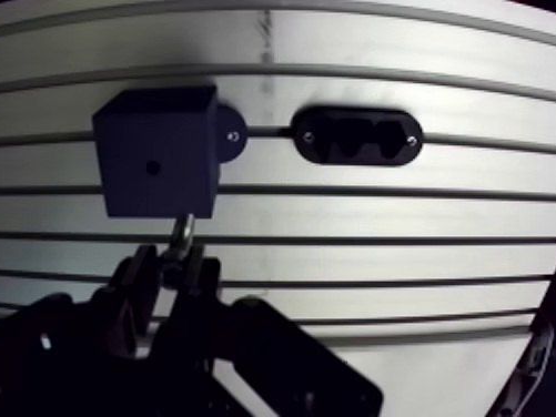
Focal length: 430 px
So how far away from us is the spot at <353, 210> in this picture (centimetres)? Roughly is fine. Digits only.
36

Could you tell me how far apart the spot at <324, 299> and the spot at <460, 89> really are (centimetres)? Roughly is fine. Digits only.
23

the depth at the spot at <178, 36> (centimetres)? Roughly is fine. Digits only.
29

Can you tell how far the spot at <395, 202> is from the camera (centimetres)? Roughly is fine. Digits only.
36

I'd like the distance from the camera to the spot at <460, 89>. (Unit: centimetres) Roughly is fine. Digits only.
31

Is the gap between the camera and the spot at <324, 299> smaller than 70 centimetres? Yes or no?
Yes

